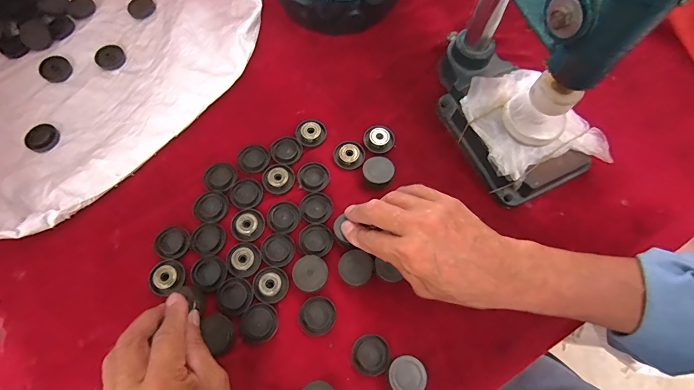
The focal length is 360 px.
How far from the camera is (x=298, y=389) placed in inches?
12.30

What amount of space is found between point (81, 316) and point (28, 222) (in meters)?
0.101

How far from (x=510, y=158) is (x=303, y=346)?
269mm

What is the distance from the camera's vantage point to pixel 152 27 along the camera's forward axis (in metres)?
0.447

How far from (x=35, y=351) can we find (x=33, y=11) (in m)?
0.412

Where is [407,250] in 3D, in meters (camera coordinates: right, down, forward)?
(0.046, 0.042, 0.275)

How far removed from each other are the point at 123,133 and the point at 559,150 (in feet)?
1.490

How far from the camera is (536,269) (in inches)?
11.05

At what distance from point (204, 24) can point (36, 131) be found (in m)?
0.223

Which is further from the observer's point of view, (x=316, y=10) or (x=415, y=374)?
(x=316, y=10)

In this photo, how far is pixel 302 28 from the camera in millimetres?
457

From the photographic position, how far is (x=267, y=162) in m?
0.387

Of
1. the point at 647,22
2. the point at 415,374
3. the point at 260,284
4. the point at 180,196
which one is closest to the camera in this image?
the point at 647,22

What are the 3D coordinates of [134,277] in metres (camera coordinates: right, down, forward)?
(-0.205, 0.079, 0.345)

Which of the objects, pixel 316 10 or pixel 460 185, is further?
pixel 316 10

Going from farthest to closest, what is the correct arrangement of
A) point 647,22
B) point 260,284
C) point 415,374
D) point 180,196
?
point 180,196
point 260,284
point 415,374
point 647,22

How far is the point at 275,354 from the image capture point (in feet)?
1.062

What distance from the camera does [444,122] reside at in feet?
1.368

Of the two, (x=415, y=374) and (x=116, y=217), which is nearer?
(x=415, y=374)

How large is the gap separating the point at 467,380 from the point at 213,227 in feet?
0.904

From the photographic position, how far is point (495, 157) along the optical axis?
1.199 feet

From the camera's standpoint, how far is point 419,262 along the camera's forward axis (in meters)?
0.273

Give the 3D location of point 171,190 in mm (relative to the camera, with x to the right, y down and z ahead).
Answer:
(-183, -5, 375)
